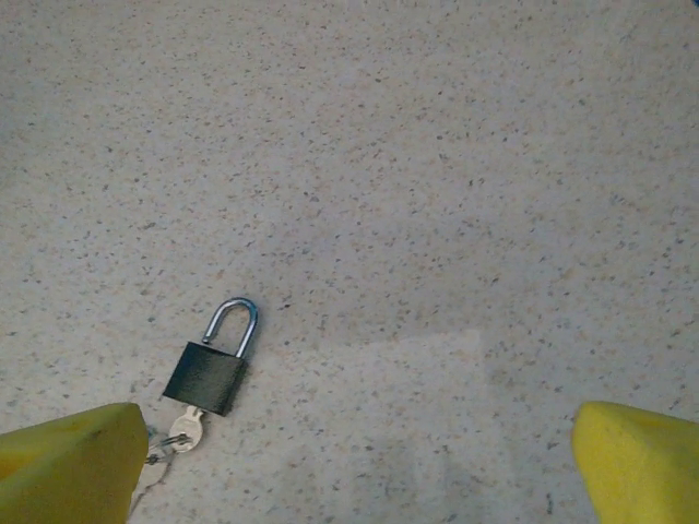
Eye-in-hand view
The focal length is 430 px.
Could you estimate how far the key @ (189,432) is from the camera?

About 201mm from the camera.

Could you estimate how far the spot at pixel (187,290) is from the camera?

About 238mm from the camera.

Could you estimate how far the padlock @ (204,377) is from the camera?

About 204mm from the camera.

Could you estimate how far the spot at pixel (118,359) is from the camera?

About 223mm from the camera.

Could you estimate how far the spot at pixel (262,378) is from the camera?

About 214mm from the camera.

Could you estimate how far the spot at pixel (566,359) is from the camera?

About 208mm from the camera.

